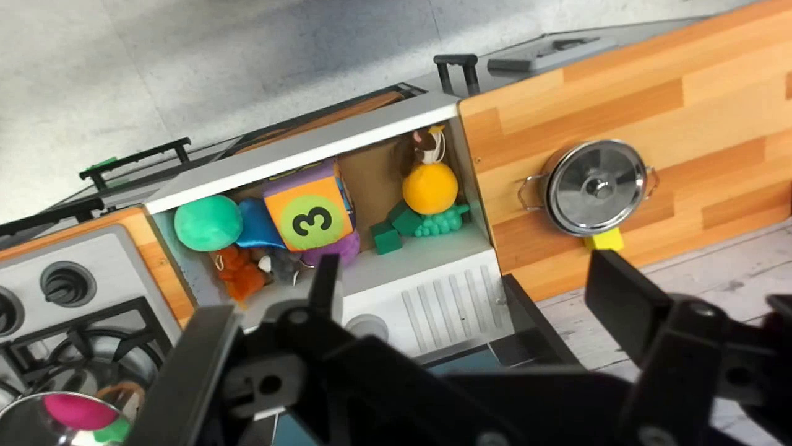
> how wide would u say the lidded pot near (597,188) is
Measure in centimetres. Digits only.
9.7
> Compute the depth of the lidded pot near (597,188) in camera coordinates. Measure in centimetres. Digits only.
42.9
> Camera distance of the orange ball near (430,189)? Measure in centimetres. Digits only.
48.7
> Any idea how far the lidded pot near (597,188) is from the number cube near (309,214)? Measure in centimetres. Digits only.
28.1
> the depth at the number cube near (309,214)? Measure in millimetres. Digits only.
463
